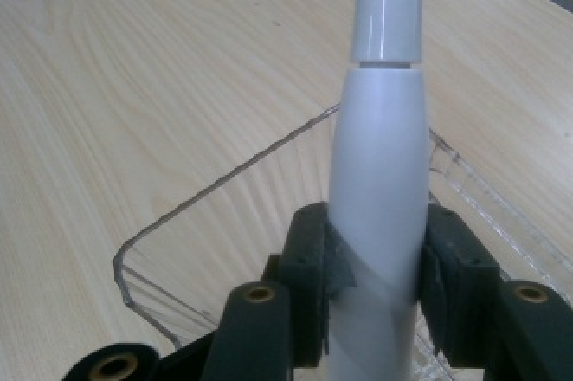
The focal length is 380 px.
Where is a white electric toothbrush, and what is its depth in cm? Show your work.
Position in the image: (379, 174)
Endpoints: (329, 207), (426, 208)
Span in pixels = √((426 - 329)² + (208 - 207)²) = 97 px
Actual span ≈ 2.2 cm
Depth = focal length × actual span / span in pixels = 380 × 2.2 / 97 = 8.6 cm
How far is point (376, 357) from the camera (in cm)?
9.2
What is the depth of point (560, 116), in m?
0.26
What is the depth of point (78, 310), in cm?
19.6
